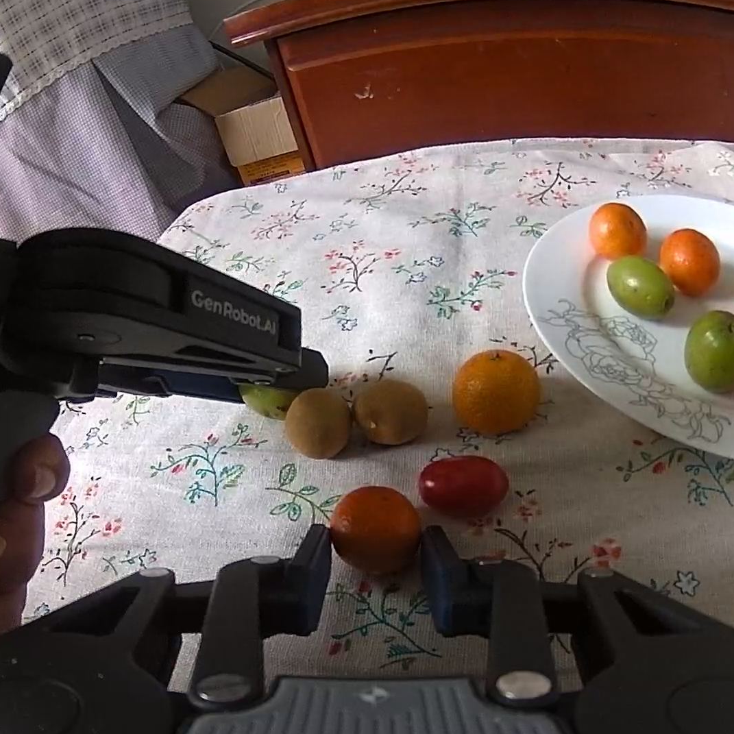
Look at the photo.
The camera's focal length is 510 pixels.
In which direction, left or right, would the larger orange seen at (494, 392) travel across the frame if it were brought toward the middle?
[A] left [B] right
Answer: A
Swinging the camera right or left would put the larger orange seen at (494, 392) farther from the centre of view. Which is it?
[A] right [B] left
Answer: B
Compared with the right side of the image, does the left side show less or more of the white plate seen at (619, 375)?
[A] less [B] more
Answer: A
